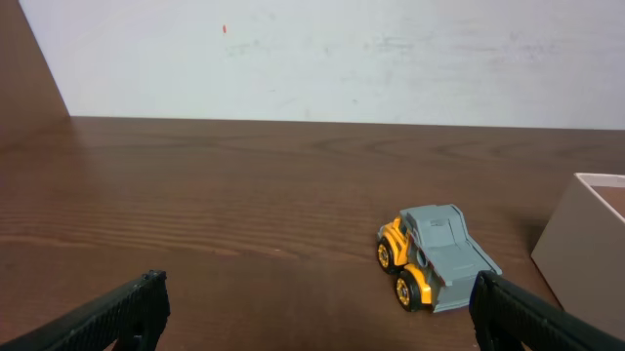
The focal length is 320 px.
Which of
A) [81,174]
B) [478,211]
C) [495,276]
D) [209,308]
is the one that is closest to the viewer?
[495,276]

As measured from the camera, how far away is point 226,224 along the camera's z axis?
37.1 cm

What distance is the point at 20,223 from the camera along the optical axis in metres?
0.375

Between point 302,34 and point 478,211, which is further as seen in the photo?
point 302,34

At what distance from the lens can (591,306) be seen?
0.239m

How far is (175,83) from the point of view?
0.609 meters

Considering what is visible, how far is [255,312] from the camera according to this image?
274 millimetres

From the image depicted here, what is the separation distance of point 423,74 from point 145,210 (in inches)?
19.03

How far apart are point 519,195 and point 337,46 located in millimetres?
362

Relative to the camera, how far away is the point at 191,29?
55.3 cm

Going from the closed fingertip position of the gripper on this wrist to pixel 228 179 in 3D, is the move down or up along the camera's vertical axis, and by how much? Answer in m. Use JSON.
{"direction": "up", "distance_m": 0.028}

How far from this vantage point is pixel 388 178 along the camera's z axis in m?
0.448

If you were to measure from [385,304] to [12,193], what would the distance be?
19.93 inches

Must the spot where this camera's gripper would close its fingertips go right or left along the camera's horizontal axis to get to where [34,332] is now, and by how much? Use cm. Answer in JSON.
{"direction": "left", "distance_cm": 5.3}

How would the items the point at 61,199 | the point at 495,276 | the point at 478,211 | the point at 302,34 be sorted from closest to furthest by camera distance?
the point at 495,276, the point at 478,211, the point at 61,199, the point at 302,34

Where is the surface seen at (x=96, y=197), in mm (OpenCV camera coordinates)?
(-291, 29, 418)

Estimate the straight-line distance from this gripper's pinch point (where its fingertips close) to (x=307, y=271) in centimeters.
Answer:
22.5

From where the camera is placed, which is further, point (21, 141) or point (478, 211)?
point (21, 141)

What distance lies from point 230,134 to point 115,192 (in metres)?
0.218

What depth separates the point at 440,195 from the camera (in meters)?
0.413

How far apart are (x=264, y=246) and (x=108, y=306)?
27.3 cm

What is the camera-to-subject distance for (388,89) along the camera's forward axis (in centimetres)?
57.3

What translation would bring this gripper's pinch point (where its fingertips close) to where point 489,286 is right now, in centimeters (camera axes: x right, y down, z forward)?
(5.1, -0.2, -0.4)

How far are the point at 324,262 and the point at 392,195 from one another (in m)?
0.145

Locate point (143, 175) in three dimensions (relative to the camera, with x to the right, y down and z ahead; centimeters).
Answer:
(-25.3, -0.2, 46.4)

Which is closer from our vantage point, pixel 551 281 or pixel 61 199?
pixel 551 281

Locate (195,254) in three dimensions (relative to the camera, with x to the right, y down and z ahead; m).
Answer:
(-0.125, 0.083, 0.331)
